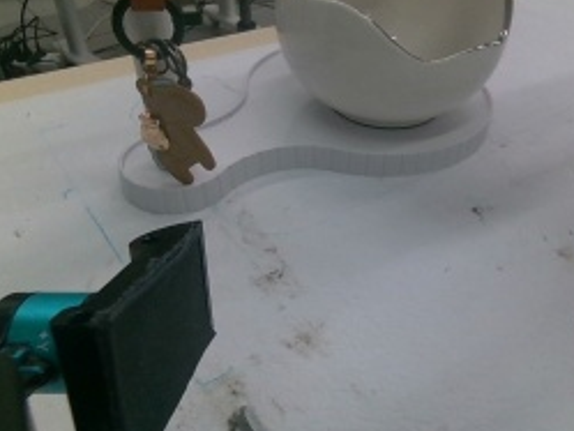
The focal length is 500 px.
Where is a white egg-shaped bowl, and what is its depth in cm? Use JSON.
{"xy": [356, 33], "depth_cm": 24.5}
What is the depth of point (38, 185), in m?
0.26
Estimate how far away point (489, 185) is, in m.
0.30
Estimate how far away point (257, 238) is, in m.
0.25
